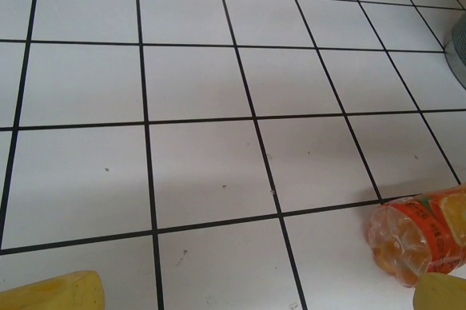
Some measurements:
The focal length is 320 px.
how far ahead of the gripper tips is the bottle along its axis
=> 10.1 cm
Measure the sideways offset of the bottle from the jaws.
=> Right: 11.2 cm
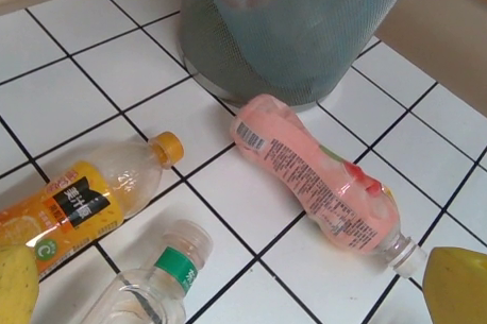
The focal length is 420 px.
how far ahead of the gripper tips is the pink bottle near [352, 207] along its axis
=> 21.5 cm
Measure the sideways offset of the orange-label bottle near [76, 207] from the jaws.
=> Left: 11.1 cm
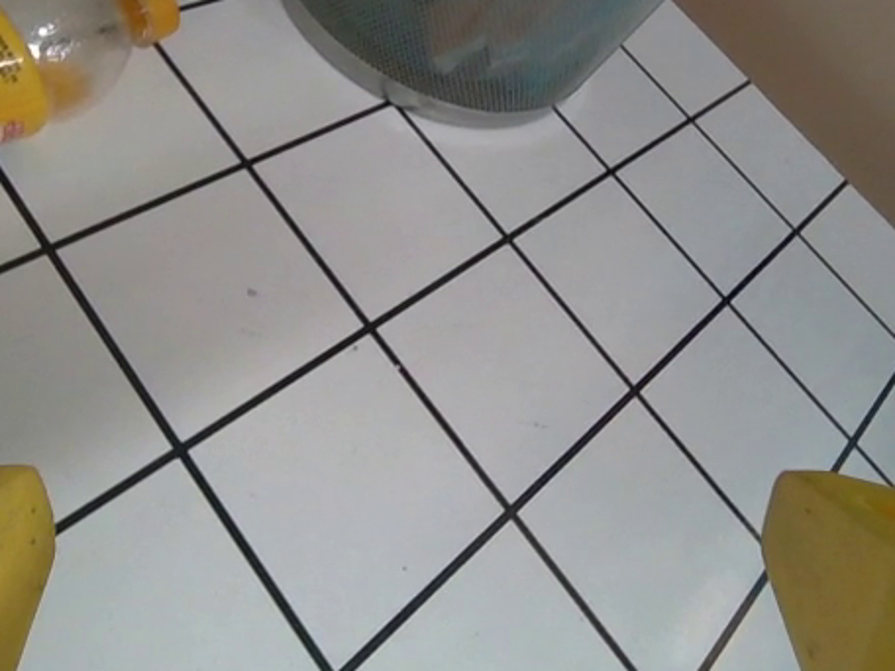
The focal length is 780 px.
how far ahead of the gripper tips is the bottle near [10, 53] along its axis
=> 22.4 cm
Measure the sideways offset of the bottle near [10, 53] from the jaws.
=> Left: 15.1 cm
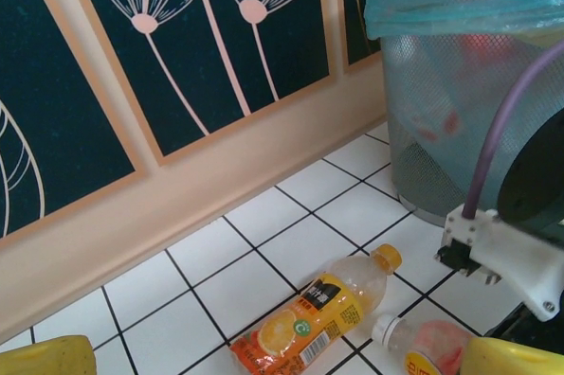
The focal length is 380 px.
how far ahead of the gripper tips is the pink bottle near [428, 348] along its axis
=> 15.6 cm
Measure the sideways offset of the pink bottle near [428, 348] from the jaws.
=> Right: 12.5 cm
